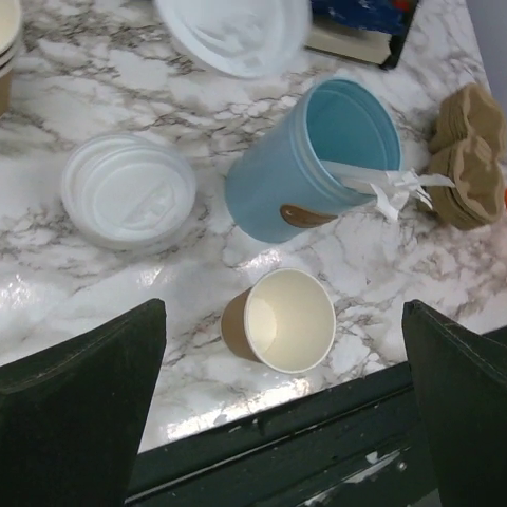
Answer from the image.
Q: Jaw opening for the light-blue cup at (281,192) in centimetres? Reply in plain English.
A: I'd estimate 9.5cm.
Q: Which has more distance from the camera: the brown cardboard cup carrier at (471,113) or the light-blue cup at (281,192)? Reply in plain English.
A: That would be the brown cardboard cup carrier.
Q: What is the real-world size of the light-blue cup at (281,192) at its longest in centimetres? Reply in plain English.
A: I'd guess 18.3cm.
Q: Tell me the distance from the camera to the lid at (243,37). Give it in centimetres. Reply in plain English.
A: Looks like 24.4cm.
